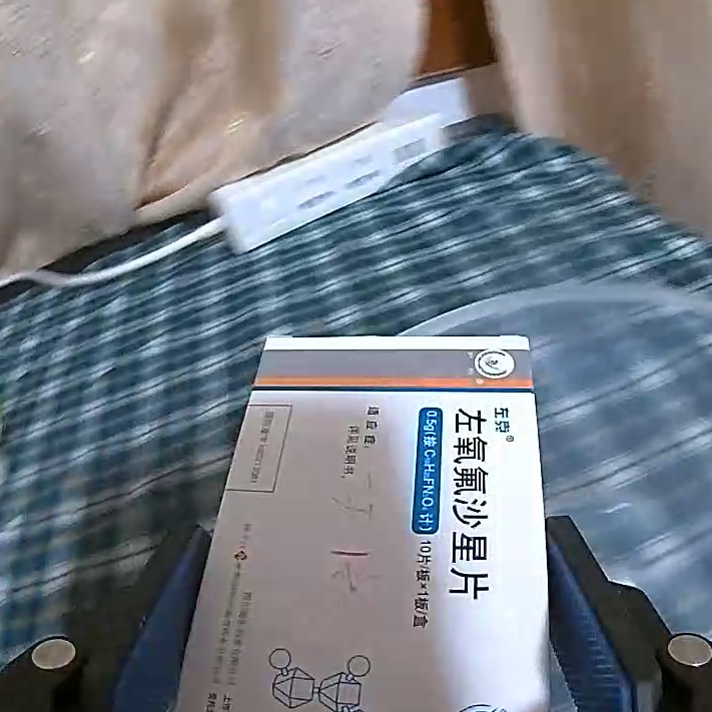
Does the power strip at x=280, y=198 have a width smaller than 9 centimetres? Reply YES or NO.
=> YES.
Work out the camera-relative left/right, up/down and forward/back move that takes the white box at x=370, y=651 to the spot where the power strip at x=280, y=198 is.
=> 6.7 centimetres left, 16.7 centimetres up and 32.9 centimetres forward.
